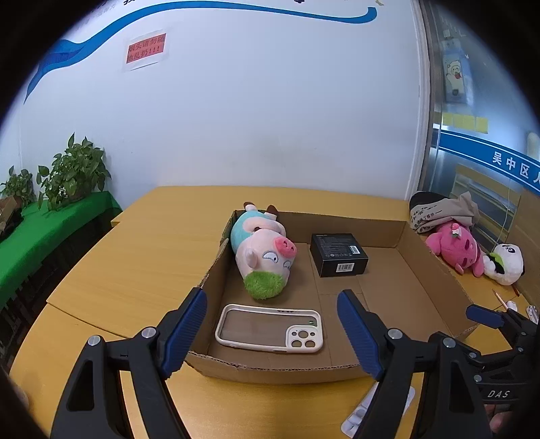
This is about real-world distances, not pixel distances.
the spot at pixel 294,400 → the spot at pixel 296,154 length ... 34.0 inches.
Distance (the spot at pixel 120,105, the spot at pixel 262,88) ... 27.8 inches.
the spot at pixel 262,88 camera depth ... 27.8 inches.
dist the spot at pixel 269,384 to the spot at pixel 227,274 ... 8.4 inches.
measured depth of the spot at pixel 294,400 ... 7.6 inches.
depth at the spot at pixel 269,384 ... 8.3 inches.
